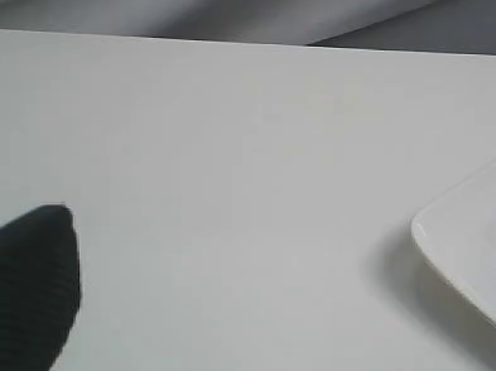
- Going 0.1 meters along the direction the fingers point: short of the plate seen at x=487, y=230 still? Return a boolean.
- true
- On which side, left or right, of the fingers is the plate seen at x=487, y=230?
- right
